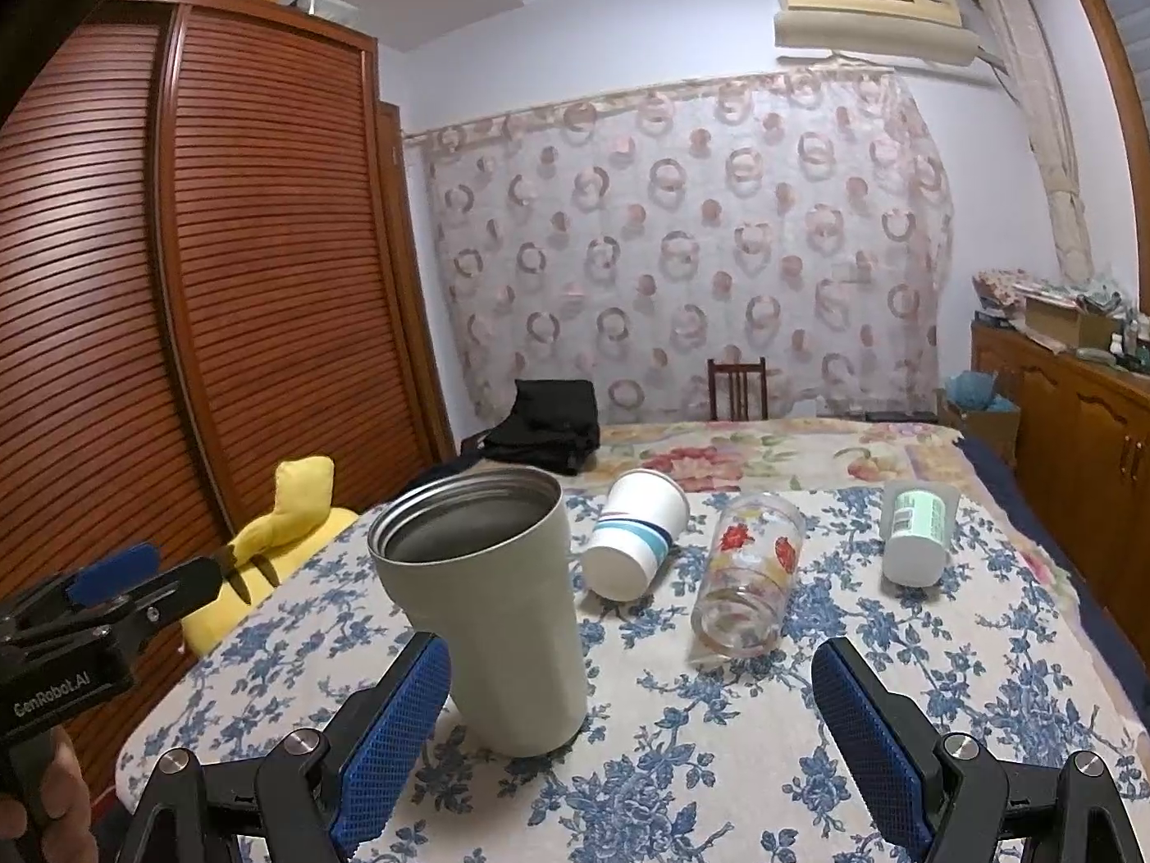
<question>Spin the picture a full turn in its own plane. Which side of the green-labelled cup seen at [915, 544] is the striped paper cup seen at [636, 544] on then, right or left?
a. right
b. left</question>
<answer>b.</answer>
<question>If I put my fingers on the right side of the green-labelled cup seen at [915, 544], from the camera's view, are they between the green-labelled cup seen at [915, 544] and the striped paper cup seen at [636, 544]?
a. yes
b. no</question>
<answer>b.</answer>
